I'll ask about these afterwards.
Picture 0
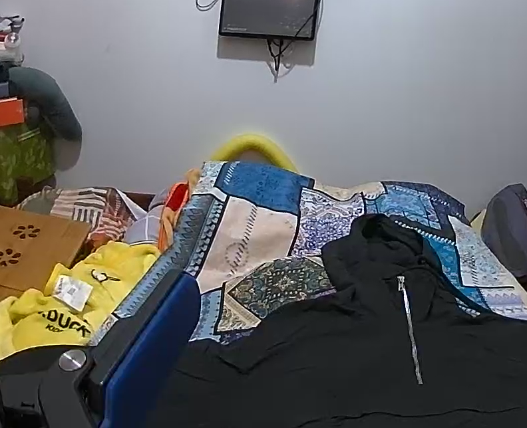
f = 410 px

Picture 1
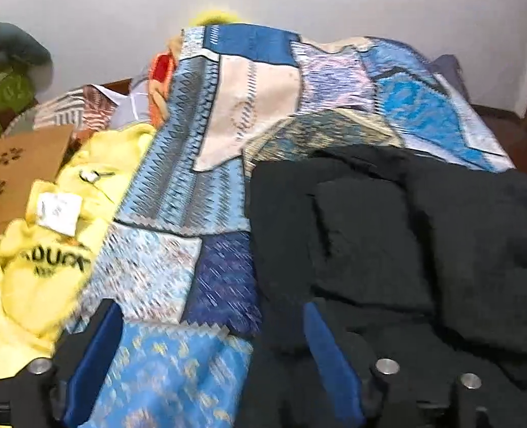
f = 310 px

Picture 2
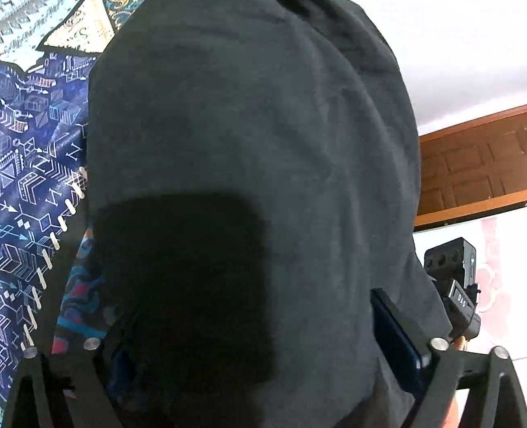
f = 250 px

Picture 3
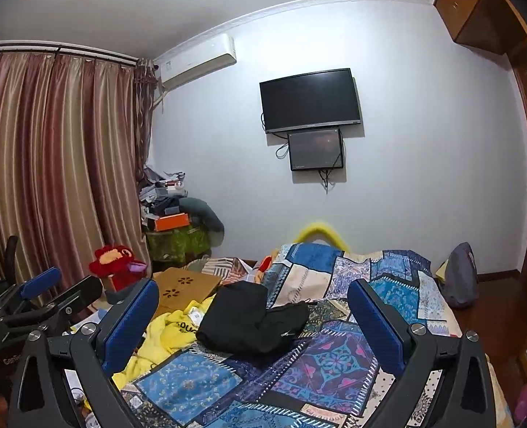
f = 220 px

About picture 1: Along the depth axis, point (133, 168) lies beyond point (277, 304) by 0.19 metres.
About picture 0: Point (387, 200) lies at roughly 0.97 metres from the camera.
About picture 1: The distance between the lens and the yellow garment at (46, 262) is 0.29 metres.
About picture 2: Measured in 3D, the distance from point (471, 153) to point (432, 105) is 0.50 metres.
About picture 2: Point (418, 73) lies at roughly 1.25 metres from the camera.
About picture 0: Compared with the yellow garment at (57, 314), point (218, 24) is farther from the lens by 1.03 metres.
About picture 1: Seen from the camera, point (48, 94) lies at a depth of 1.32 metres.
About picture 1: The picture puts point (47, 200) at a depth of 0.33 metres.
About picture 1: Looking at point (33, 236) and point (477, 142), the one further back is point (477, 142).
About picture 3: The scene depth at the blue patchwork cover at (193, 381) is 0.40 metres.
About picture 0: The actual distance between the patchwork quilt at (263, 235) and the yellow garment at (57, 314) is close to 0.48 metres.
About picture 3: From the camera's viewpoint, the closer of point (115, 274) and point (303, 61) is point (115, 274).
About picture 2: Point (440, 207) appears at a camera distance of 1.57 metres.
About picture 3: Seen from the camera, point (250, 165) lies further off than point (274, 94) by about 0.27 metres.
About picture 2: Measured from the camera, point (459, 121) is 1.53 metres away.
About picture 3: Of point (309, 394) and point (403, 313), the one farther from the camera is point (403, 313).
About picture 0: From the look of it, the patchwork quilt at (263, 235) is 0.89 metres from the camera.
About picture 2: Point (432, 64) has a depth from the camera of 1.14 metres.
